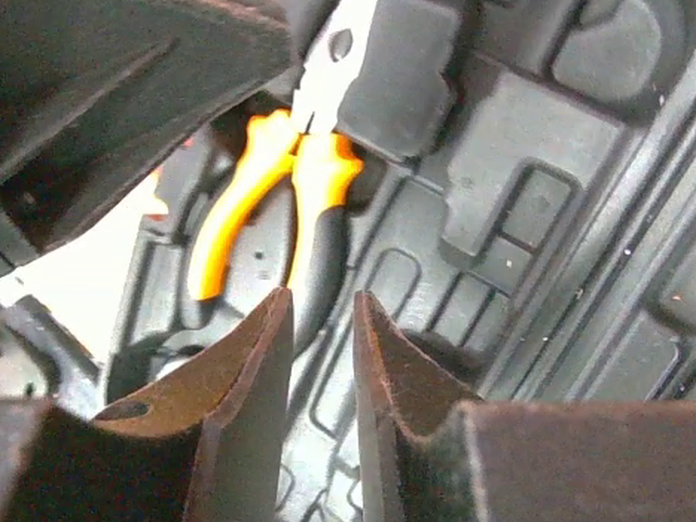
1. How far am I from the orange-handled pliers at 329,55, measured at the fingertips? I need it in m. No need to be exact. Digits only.
0.09
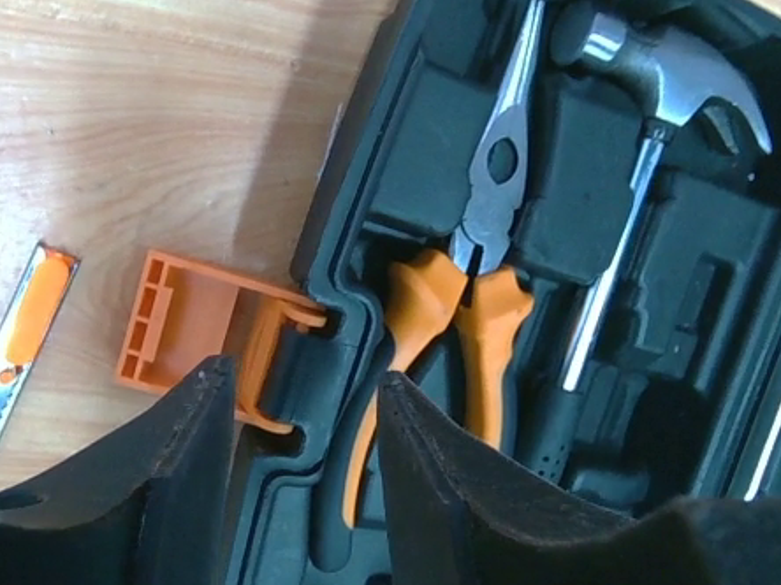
2. How far am I from the slim orange-and-metal knife at 7,376, measured at the fingertips? I need it in m. No need to be exact. Digits only.
0.08
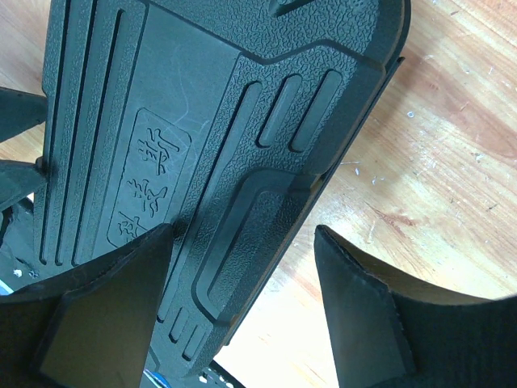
3. How far am I from the lid carried raised Chinese characters at 153,182, measured at the fingertips? I need it in m. No need to be exact. Digits only.
0.05
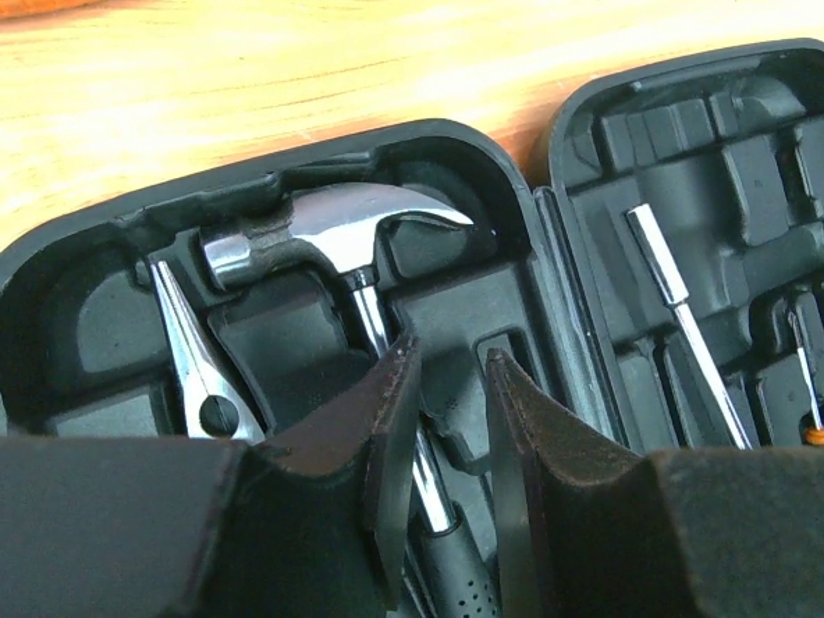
4. How far am I from the hammer at 341,235, measured at the fingertips? I need it in m. No need to be exact. Digits only.
0.05
